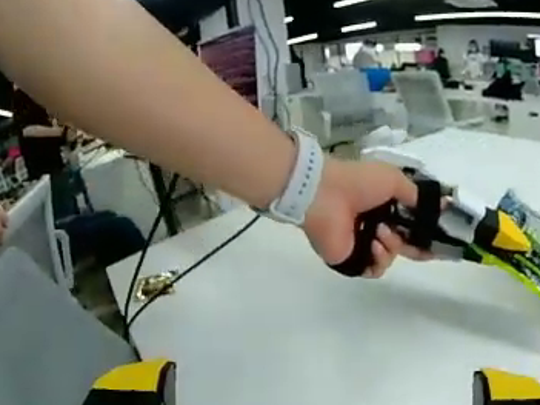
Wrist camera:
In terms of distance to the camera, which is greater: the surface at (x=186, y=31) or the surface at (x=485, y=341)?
the surface at (x=186, y=31)
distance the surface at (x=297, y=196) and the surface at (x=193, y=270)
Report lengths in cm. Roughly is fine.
29cm
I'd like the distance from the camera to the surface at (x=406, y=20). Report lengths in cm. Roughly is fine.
498cm
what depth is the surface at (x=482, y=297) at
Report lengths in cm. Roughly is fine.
28cm
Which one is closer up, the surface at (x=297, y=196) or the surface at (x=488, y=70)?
the surface at (x=297, y=196)
